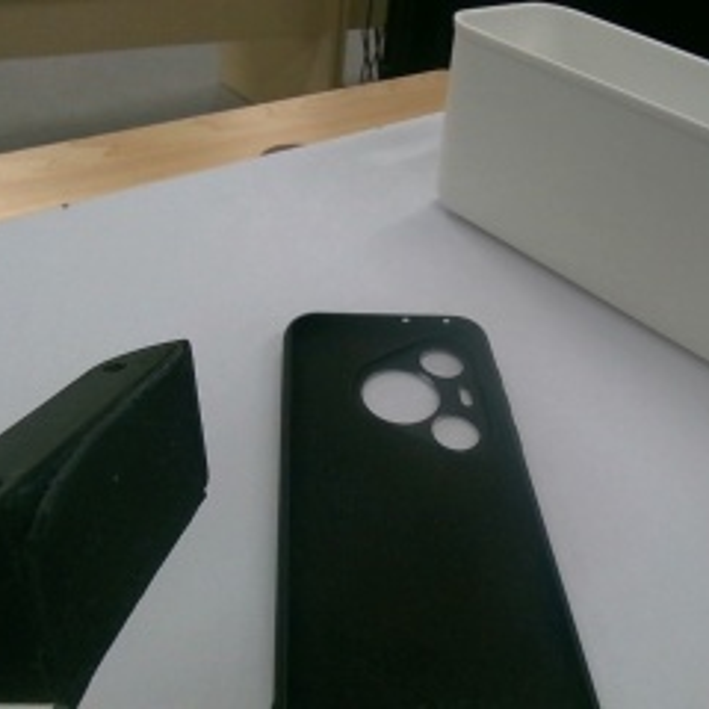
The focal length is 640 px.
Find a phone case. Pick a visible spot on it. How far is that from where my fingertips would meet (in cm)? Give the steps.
Where the fingertips would meet: at (503, 366), depth ≈ 11.2 cm
Phone case: at (420, 601), depth ≈ 17.6 cm
Forward = object depth − fingertip depth = 17.6 − 11.2 = 6.4 cm
Right of the fingertips ≈ -1.7 cm
Down from the fingertips ≈ 6.6 cm
Total distance = √(forward² + right² + down²) = √(6.4² + (-1.7)² + 6.6²) = 9.3 cm
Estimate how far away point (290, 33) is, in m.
1.662
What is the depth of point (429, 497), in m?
0.203
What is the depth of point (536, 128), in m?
0.284
